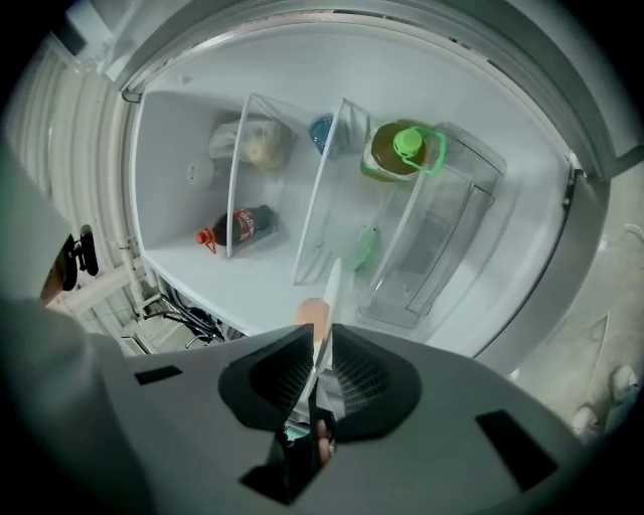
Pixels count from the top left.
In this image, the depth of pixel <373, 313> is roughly 30 centimetres.
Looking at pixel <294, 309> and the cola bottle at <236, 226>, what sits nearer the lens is pixel <294, 309>.
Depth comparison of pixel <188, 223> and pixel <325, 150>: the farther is pixel <188, 223>.
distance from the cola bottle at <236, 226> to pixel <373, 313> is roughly 41 centimetres
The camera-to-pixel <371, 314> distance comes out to 31 centimetres.
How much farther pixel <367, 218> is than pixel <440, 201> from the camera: 33 centimetres.
